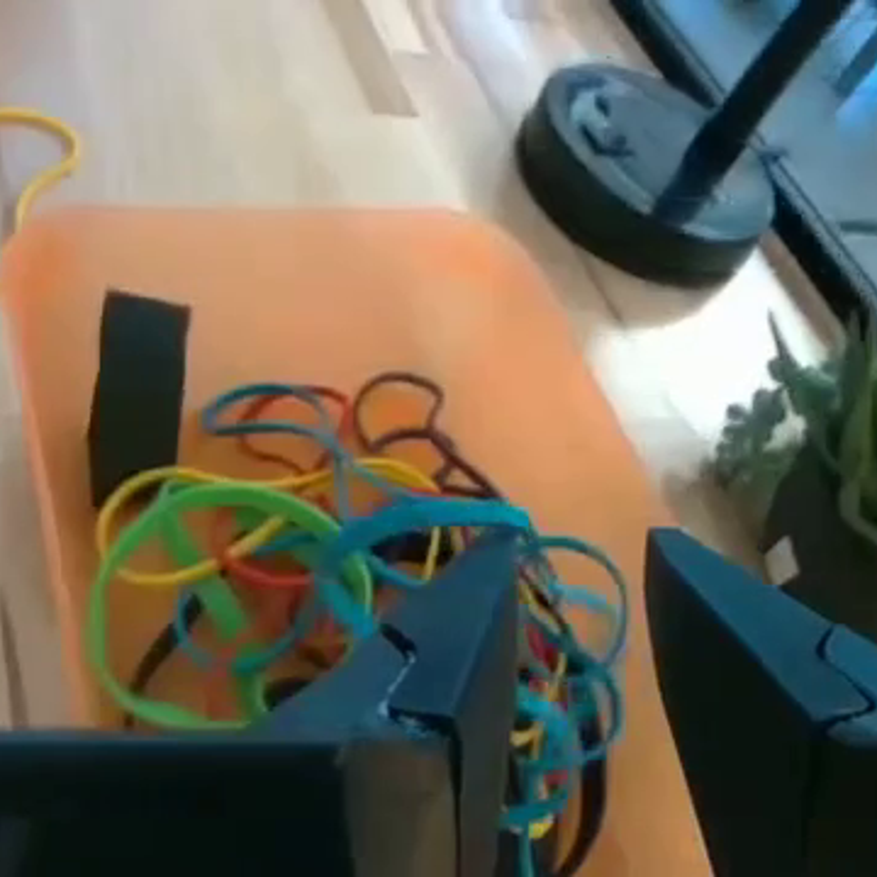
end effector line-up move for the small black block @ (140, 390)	Left 9.9 cm, then up 0.1 cm
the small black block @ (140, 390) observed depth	18.2 cm
